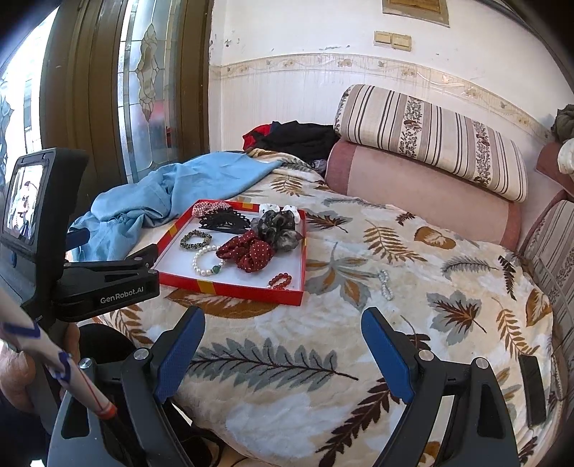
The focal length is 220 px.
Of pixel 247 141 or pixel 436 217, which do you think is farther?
pixel 247 141

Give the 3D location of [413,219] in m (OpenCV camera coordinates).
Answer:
(0.408, -0.088, 0.600)

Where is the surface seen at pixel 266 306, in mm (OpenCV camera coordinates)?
(-25, 84, 307)

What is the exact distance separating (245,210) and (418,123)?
63.2 centimetres

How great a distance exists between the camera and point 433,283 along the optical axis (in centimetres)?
36.7

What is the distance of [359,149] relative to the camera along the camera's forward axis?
0.69 meters

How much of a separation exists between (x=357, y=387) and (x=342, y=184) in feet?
2.23

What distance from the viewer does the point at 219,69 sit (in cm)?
101.5

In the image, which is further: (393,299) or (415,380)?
(393,299)

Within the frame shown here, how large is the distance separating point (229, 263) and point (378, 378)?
290mm

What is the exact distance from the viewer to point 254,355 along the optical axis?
24.3cm

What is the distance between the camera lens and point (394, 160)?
0.63 meters

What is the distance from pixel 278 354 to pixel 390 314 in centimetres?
18.7

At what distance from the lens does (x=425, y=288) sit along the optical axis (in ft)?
1.17

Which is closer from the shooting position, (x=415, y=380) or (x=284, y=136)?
(x=415, y=380)

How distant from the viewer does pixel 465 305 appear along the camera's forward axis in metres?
0.31

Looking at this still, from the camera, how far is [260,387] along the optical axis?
0.21 metres

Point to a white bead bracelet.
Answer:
(385,286)
